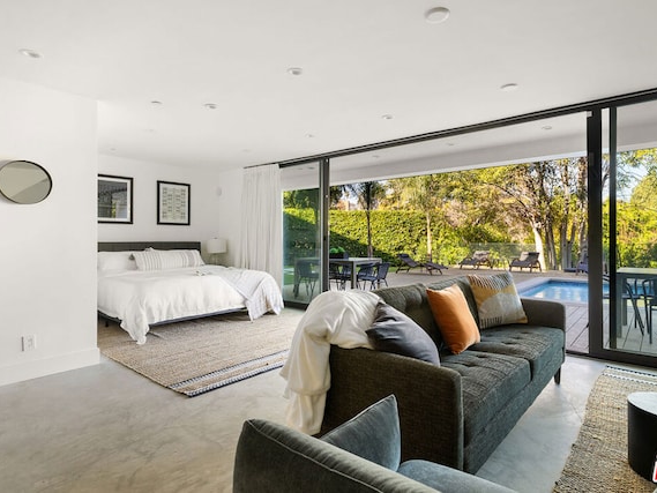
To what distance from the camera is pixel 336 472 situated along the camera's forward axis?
0.69 meters

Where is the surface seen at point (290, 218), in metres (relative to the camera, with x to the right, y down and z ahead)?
(-0.64, -0.47, 6.63)

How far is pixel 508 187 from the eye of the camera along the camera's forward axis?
1003 cm

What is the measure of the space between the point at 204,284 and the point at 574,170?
8833 millimetres

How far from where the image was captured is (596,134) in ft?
11.9

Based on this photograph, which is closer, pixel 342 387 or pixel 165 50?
pixel 342 387

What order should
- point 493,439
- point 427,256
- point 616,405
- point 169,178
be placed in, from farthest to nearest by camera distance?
point 427,256, point 169,178, point 616,405, point 493,439

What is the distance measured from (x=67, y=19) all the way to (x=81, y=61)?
25.0 inches

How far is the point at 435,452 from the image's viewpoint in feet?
5.17

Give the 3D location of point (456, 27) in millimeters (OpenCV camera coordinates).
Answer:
(798, -1364, 2404)

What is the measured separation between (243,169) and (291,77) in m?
4.19

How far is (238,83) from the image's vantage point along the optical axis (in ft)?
11.1

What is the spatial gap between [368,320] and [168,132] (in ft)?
13.1

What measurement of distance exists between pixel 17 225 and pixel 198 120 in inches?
79.2

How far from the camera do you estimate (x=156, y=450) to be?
219cm

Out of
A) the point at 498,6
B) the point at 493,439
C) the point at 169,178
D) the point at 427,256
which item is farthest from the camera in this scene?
the point at 427,256

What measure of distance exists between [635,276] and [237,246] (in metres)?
5.89

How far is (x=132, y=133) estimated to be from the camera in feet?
16.3

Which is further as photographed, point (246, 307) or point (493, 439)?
point (246, 307)

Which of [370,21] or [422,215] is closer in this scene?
[370,21]

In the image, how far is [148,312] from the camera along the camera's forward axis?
443cm

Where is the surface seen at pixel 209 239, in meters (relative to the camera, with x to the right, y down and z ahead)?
(-2.28, -0.13, 7.58)

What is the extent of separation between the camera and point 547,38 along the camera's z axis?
2.52m
